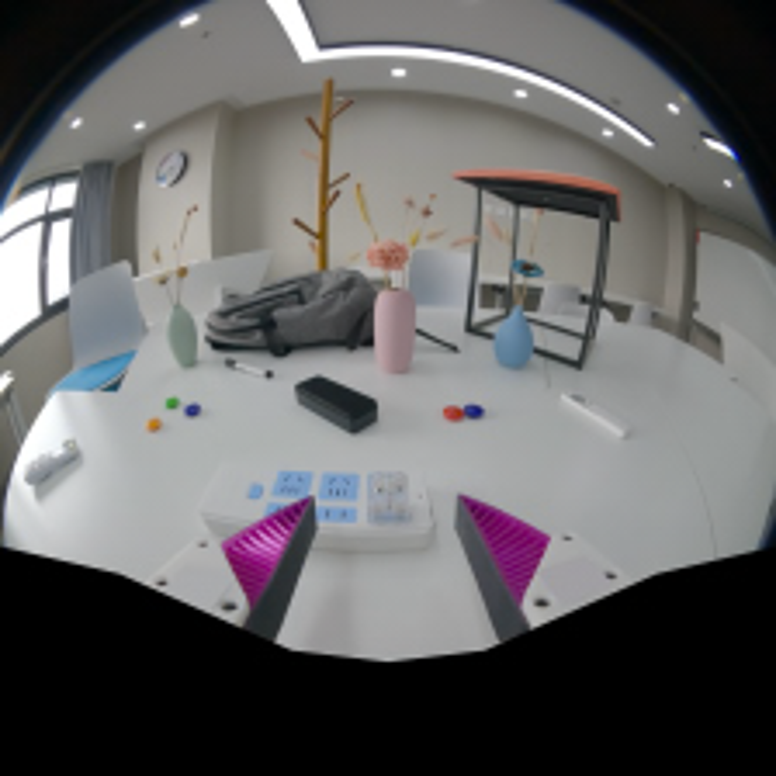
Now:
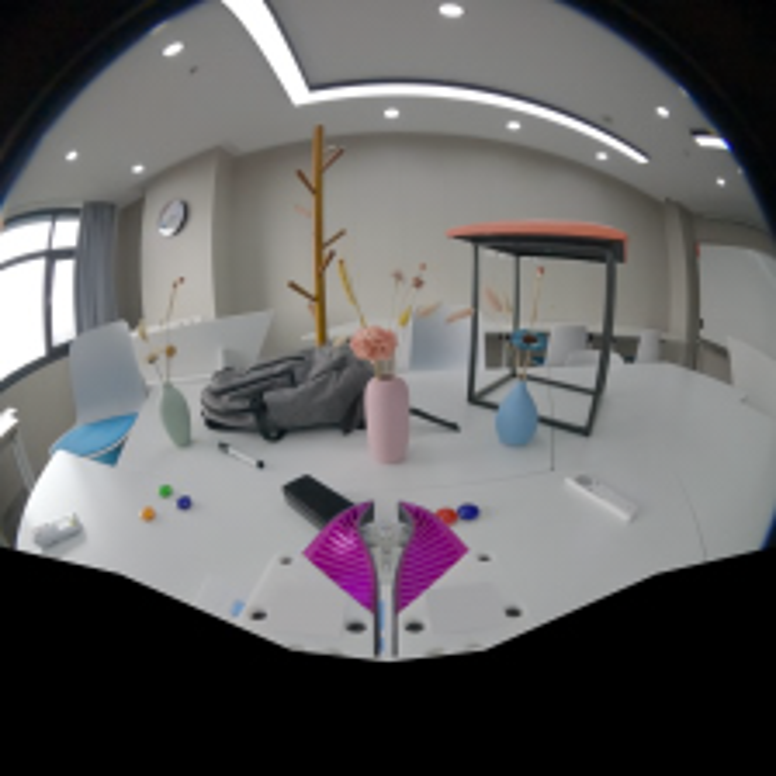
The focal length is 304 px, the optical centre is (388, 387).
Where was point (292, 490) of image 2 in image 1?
[305, 387]
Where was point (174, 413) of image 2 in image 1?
[182, 333]
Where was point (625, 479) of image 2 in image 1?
[616, 406]
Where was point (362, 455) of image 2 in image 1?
[368, 366]
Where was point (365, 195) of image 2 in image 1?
[367, 146]
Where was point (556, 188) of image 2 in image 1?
[558, 155]
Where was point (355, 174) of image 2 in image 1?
[357, 127]
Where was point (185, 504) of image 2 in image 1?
[193, 411]
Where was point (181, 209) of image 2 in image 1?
[181, 160]
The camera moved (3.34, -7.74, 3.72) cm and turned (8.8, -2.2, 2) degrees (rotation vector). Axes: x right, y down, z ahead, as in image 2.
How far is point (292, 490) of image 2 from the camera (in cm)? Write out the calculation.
Same point in image 1: (305, 387)
Lens distortion: too large to triangulate
Estimated depth ≈ 41.2 cm
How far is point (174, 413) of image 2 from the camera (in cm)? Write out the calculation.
Same point in image 1: (182, 333)
Lens distortion: too large to triangulate
Estimated depth ≈ 54.8 cm
